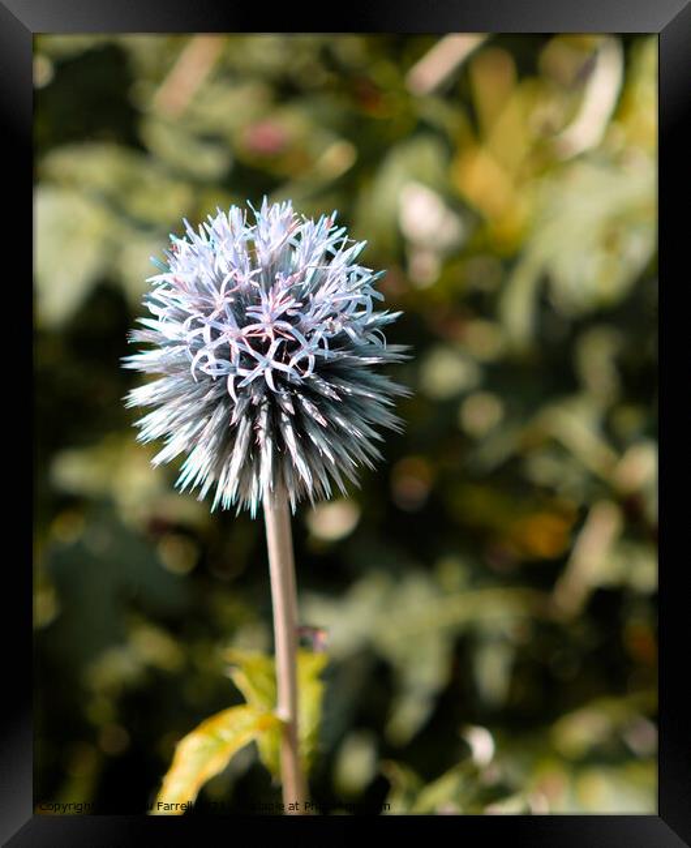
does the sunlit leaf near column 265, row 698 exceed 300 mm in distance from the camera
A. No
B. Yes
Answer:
A
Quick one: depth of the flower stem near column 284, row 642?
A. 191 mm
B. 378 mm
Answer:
A
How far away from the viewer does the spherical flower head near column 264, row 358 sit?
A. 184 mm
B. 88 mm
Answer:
A
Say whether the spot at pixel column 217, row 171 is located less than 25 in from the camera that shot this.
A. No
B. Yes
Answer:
B
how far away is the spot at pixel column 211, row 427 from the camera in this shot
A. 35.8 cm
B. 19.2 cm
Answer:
B
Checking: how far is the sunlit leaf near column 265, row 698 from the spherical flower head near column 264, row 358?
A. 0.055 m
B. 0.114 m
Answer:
A
